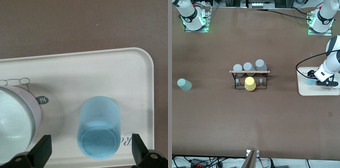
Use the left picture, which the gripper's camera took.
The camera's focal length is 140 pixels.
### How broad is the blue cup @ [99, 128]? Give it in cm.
5.5 centimeters

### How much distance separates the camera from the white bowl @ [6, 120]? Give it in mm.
236 millimeters

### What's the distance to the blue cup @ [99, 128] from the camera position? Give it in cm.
16.2 centimeters

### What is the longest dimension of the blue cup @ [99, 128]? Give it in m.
0.102 meters

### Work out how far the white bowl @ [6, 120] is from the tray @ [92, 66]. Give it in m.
0.179 meters

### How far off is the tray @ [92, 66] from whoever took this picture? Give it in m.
0.232 meters

